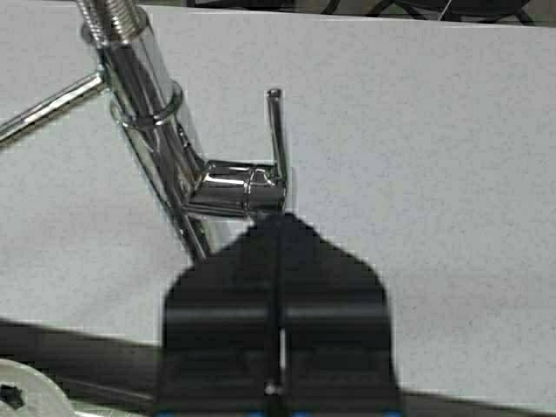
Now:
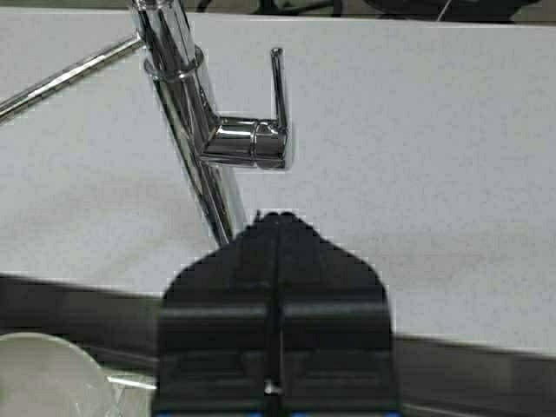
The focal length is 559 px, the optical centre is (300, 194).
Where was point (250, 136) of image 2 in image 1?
[243, 186]
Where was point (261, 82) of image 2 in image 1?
[257, 91]
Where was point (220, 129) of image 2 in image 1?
[207, 177]
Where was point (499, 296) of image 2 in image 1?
[525, 348]
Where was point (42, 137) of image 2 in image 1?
[15, 152]
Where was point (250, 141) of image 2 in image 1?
[243, 191]
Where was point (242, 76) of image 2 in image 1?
[237, 84]
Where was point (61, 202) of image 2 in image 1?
[35, 229]
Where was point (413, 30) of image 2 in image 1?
[425, 32]
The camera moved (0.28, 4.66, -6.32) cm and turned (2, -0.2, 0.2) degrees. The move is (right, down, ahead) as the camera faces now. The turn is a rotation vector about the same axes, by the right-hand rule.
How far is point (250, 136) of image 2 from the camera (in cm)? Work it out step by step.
Same point in image 1: (243, 186)
Lens distortion: small
With the camera's turn undone = (243, 186) rotated by (-2, 0.2, -0.2) degrees = (245, 206)
Parallax in y = 206 − 136 = 70 px
Pixels from centre = 206 − 194 = 12 px
Depth = (focal length × move down − pixels from centre × move ahead) ÷ parallax = (559 × 4.66 − 12 × (-6.32)) ÷ 70 = (2604.94 − (-75.84)) ÷ 70 = 2680.78 ÷ 70 = 38.3 cm
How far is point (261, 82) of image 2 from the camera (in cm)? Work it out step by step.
Same point in image 1: (257, 91)
Lens distortion: small
With the camera's turn undone = (257, 91) rotated by (-2, 0.2, -0.2) degrees = (259, 111)
Parallax in y = 111 − 82 = 29 px
Pixels from centre = 111 − 194 = -83 px
Depth = (focal length × move down − pixels from centre × move ahead) ÷ parallax = (559 × 4.66 − (-83) × (-6.32)) ÷ 29 = (2604.94 − 524.56) ÷ 29 = 2080.38 ÷ 29 = 71.7 cm
